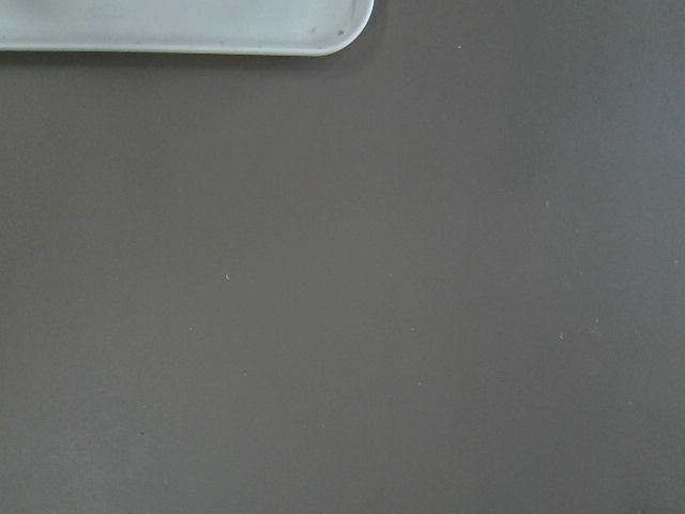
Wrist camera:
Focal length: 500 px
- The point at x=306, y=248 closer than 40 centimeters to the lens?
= Yes.
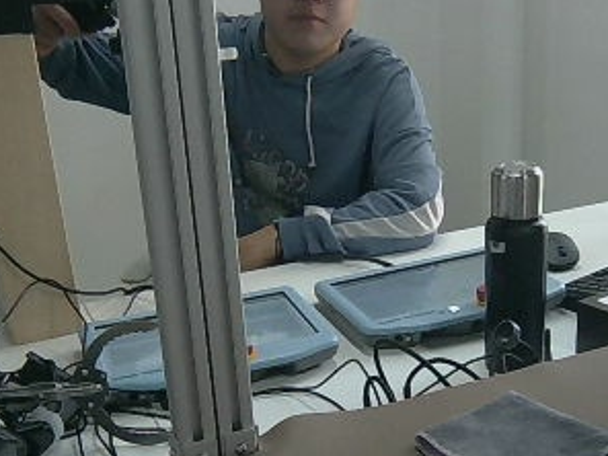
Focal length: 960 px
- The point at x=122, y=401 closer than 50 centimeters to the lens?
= No.
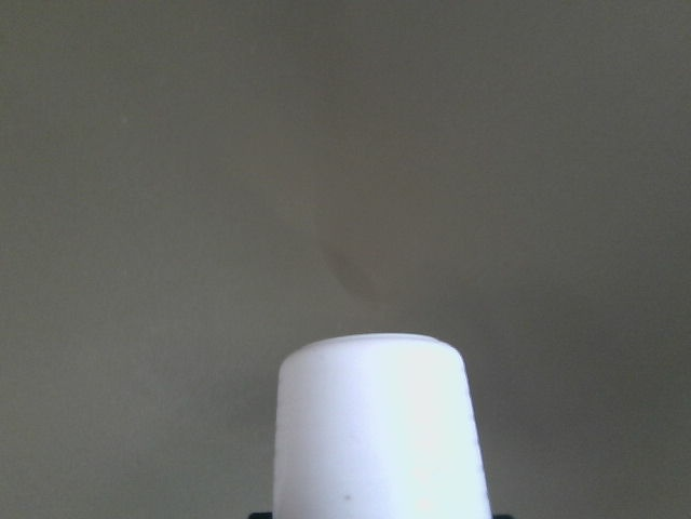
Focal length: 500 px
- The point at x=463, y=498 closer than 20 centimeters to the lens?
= Yes.
